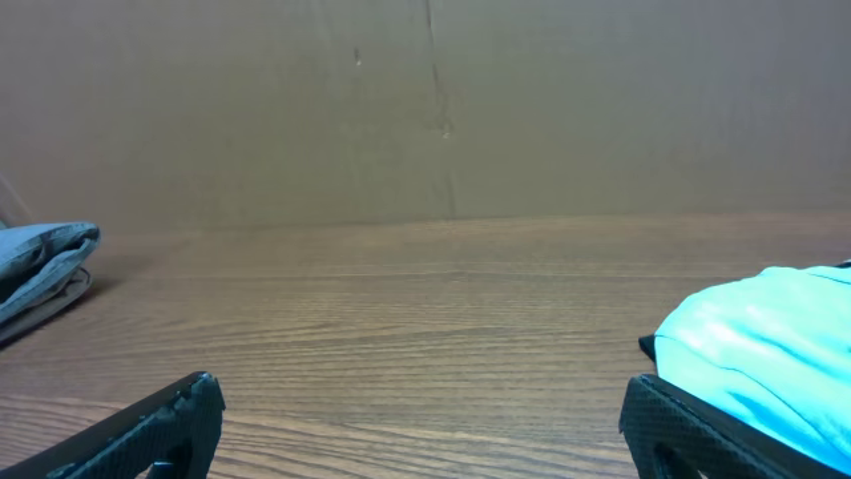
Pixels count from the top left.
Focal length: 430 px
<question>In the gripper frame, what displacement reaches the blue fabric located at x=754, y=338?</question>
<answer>9.4 inches right; 4.8 inches down; 7.1 inches forward.</answer>
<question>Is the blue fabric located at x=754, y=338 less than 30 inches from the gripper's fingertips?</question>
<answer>Yes.</answer>
